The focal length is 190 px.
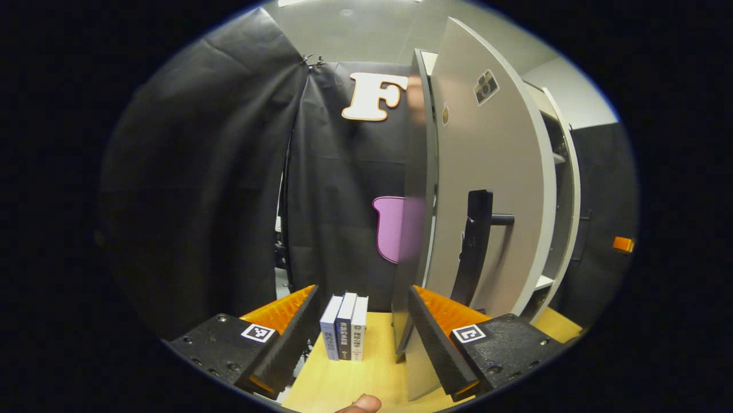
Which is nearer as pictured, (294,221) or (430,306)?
(430,306)

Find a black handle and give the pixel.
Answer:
(476, 241)

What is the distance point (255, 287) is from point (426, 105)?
76.9cm

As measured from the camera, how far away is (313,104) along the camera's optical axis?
0.618 meters

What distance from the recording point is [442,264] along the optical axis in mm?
277

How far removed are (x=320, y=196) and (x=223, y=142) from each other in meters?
0.404

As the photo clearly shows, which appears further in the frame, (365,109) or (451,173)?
(365,109)

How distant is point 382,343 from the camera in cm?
49.7

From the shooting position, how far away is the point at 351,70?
603mm

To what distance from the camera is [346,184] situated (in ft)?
2.157

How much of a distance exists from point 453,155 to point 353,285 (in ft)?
2.162

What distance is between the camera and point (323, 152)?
2.109 ft

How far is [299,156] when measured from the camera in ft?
2.014

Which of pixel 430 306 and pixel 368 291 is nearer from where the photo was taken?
pixel 430 306

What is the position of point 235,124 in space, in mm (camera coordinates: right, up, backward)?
(-343, 252, -345)

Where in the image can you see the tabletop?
[366,378]

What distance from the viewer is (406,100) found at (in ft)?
1.996

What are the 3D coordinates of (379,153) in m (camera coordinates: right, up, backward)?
(0.053, 0.230, -0.642)

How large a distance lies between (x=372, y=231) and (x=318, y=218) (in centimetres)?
20.7
